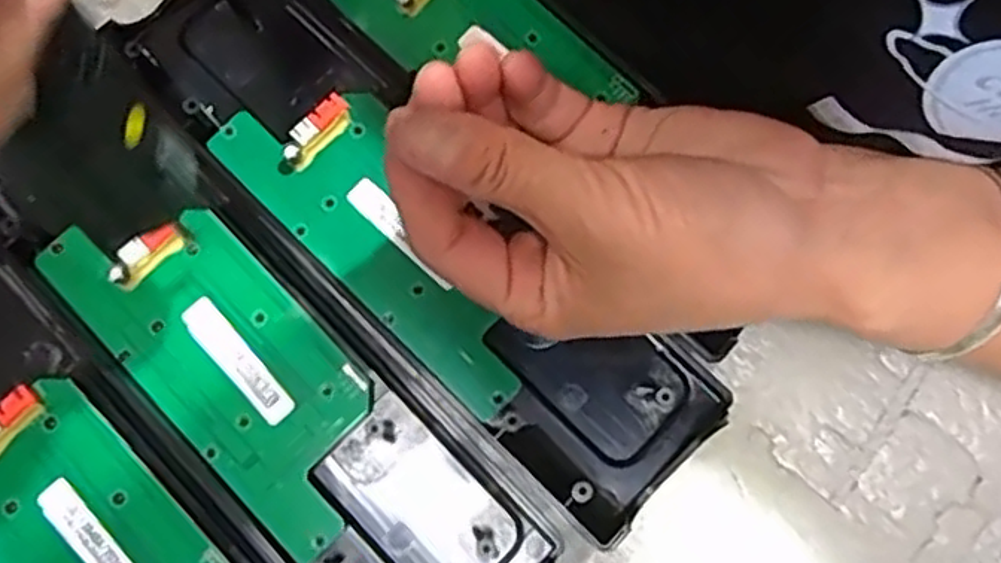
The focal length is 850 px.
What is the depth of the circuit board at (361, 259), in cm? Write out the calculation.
Opposite edges: (239, 111), (515, 394)
Physical span ~ 13.8 cm
Span in the image = sqrt((515 - 239)**2 + (394 - 111)**2) = 395 px
Depth = focal length * physical span / span in the image = 850 * 13.8 / 395 = 29.7 cm
